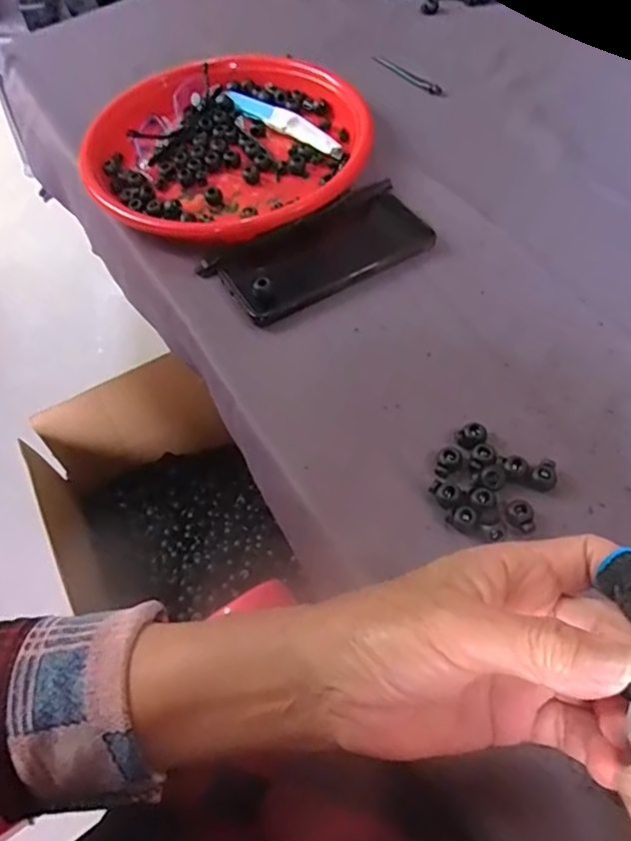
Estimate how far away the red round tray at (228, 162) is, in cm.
56.1
